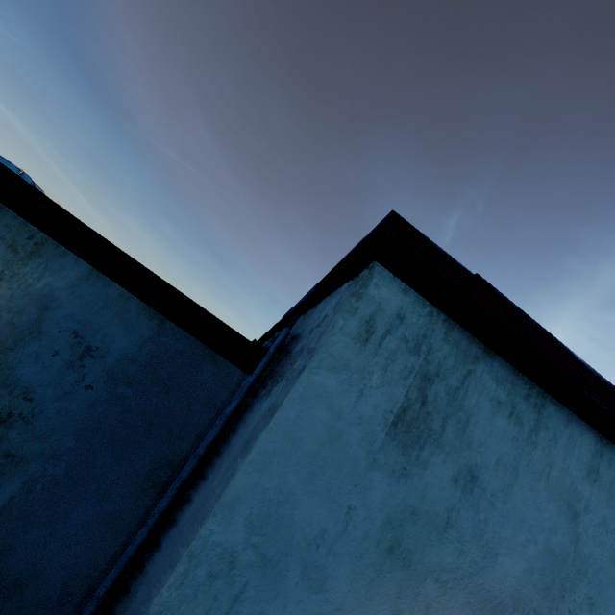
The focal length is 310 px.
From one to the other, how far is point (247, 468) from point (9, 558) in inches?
94.6

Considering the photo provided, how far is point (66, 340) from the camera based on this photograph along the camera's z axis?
2590mm

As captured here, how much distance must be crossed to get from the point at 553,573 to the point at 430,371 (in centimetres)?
117

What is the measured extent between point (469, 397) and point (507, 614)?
99 centimetres

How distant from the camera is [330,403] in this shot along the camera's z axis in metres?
1.44

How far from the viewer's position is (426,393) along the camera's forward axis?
5.17 ft

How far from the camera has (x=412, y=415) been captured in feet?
5.02

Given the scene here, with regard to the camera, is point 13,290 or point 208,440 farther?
point 13,290

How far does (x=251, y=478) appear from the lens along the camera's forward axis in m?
1.29

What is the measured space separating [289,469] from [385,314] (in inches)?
34.2

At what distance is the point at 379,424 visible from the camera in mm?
1478

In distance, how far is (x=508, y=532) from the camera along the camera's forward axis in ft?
5.03

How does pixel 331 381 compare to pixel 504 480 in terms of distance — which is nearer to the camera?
pixel 331 381

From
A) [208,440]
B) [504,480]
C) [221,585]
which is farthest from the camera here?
[208,440]

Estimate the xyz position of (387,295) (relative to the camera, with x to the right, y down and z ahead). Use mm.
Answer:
(427, -64, 1637)

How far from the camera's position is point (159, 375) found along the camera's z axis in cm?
271

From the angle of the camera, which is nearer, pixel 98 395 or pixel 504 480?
pixel 504 480

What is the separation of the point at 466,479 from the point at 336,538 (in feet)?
2.34

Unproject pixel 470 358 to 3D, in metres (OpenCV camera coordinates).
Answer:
(0.89, 0.28, 1.69)

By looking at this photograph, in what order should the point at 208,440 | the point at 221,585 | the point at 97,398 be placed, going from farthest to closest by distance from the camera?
the point at 97,398 → the point at 208,440 → the point at 221,585

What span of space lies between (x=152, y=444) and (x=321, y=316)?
73.5 inches

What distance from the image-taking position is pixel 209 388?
2797 millimetres

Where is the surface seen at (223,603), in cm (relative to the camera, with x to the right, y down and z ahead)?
(-32, 113, 117)
